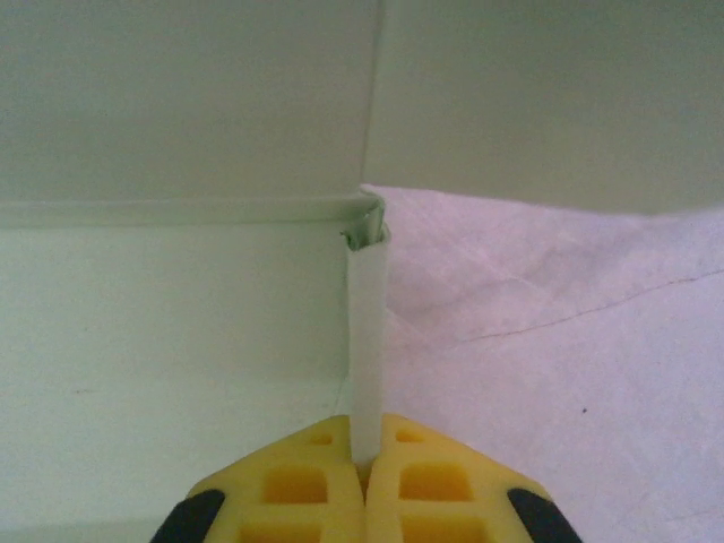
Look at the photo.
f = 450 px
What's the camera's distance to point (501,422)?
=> 11.8 cm
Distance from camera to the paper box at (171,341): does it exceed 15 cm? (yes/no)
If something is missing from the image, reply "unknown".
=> no
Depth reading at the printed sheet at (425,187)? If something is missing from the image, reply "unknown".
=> unknown
